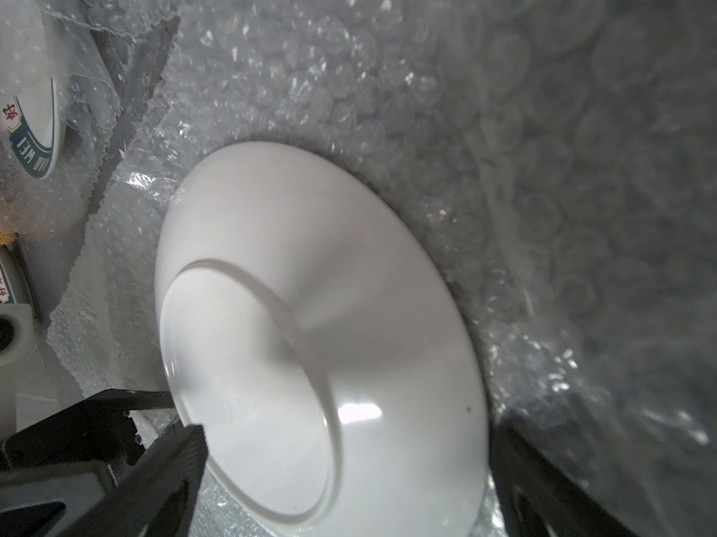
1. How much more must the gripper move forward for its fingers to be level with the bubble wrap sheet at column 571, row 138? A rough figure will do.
Approximately 1 cm.
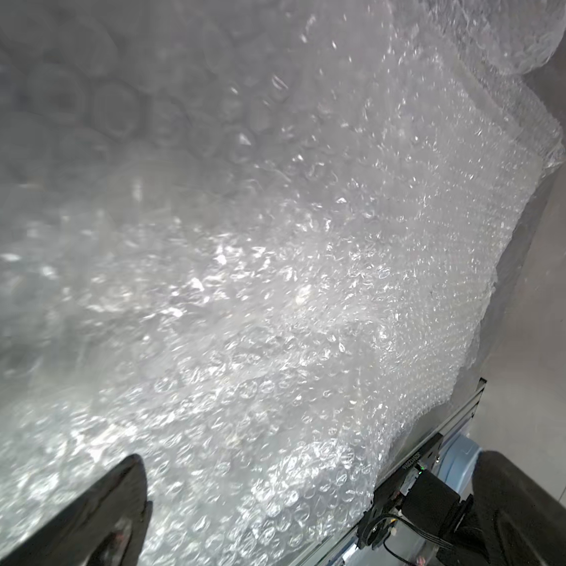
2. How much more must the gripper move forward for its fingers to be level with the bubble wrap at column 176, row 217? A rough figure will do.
Approximately 5 cm.
